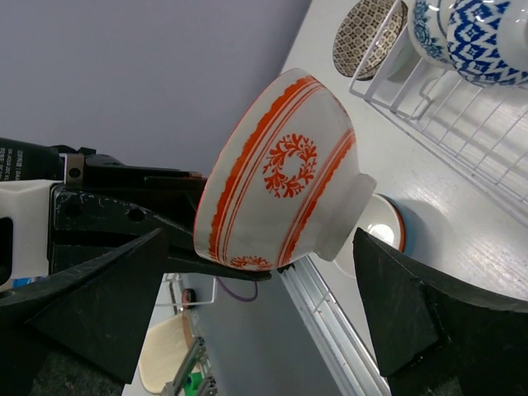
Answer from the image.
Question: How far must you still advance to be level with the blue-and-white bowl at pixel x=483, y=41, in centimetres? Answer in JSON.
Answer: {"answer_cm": 18.7}

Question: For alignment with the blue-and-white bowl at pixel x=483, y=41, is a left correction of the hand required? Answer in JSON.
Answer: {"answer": false}

